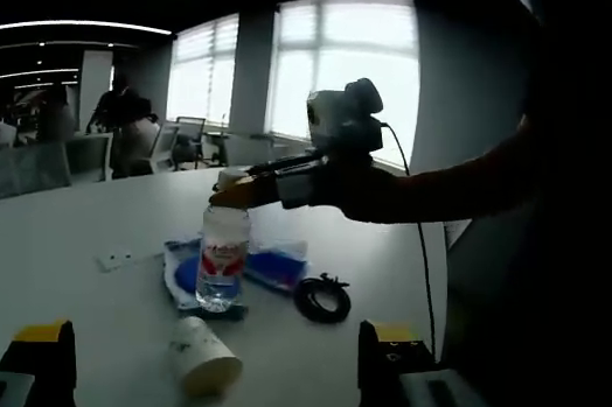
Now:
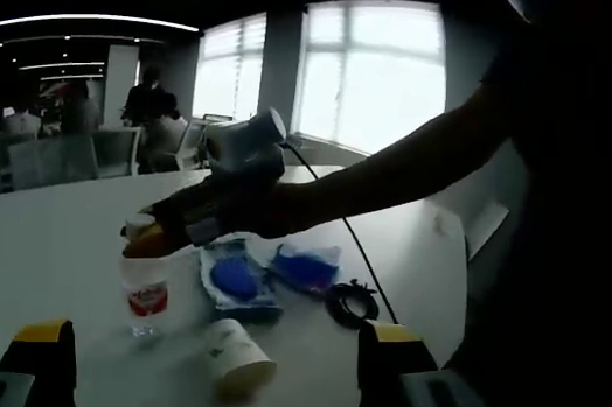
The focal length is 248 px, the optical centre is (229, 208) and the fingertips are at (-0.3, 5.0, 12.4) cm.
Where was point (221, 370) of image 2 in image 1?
[187, 365]
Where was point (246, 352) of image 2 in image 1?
[211, 348]
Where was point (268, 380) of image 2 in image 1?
[234, 377]
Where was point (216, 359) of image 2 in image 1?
[183, 354]
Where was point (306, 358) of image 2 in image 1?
[274, 354]
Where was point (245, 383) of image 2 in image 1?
[213, 379]
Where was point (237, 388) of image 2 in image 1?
[206, 384]
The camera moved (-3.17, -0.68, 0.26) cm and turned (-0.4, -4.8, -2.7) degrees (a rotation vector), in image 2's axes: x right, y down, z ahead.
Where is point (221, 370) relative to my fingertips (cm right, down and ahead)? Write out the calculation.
Match in image 1: (187, 365)
Lens distortion: too large to triangulate
Estimated depth: about 21.9 cm
Right of the camera: about -0.8 cm
Down from the camera: about 17.0 cm
Offset = (right, down, depth) - fingertips = (-0.8, 17.0, 21.9) - (-0.3, 5.0, 12.4) = (-0.5, 12.0, 9.5) cm
Is that point where the fingertips would close? no
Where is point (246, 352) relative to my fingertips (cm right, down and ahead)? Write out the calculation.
Match in image 1: (211, 348)
Lens distortion: too large to triangulate
Estimated depth: about 23.1 cm
Right of the camera: about 1.9 cm
Down from the camera: about 15.3 cm
Offset = (right, down, depth) - fingertips = (1.9, 15.3, 23.1) - (-0.3, 5.0, 12.4) = (2.2, 10.3, 10.7) cm
Is that point where the fingertips would close? no
